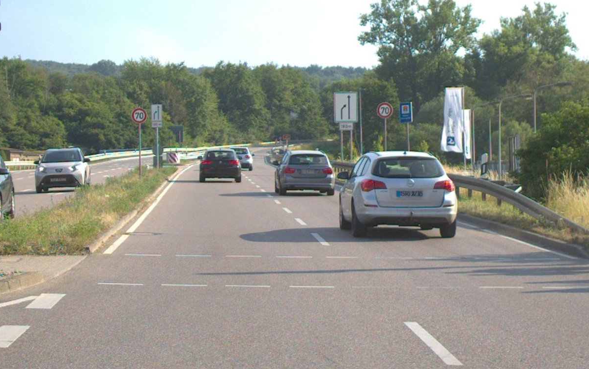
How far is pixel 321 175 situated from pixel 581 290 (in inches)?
1325

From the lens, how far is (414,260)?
23304 mm

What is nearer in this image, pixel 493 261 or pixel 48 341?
pixel 48 341

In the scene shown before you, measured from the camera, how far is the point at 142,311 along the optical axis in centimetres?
1553

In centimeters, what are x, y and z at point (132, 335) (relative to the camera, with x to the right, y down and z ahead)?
(-131, 121, 1363)

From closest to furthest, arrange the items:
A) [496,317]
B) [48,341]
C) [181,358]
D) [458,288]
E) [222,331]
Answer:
1. [181,358]
2. [48,341]
3. [222,331]
4. [496,317]
5. [458,288]

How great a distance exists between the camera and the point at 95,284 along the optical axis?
18320mm

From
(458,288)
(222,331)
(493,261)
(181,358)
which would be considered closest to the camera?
(181,358)

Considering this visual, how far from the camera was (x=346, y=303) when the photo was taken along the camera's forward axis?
1677 centimetres

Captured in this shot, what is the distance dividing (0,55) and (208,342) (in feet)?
21.7

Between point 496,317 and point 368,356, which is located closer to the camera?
point 368,356

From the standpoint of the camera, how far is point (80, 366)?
11718mm

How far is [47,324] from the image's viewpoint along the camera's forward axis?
1431 centimetres

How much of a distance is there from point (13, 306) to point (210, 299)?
6.85 feet

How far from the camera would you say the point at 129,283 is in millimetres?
18493

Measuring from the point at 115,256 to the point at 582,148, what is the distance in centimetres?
2175

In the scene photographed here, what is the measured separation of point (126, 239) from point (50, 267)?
20.0 ft

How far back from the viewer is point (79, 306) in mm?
15903

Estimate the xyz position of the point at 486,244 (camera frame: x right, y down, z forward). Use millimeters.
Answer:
(3064, 948, 27025)

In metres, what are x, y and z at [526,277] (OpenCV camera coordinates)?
(2.77, 1.10, 20.13)

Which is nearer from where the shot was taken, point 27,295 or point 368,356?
point 368,356

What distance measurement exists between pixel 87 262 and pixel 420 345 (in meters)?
9.07

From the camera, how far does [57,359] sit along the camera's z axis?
11984 mm
